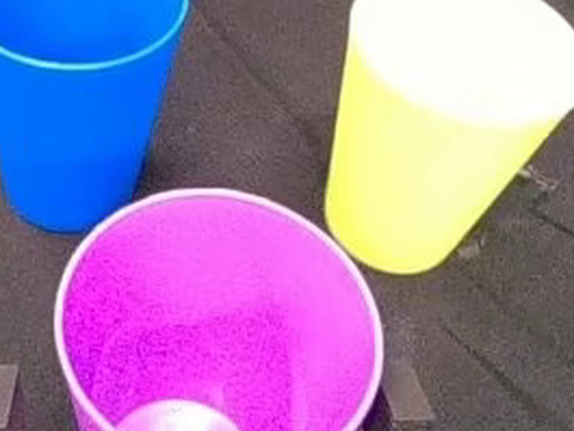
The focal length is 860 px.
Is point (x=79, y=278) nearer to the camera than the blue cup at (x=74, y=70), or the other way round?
The nearer one is point (x=79, y=278).
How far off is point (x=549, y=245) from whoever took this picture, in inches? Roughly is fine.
The camera is 12 in from point (x=549, y=245).
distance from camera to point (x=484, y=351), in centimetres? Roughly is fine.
Its depth is about 28 cm.
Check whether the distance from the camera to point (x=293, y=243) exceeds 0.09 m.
yes
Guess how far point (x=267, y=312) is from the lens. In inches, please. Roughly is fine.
It's 8 in away.
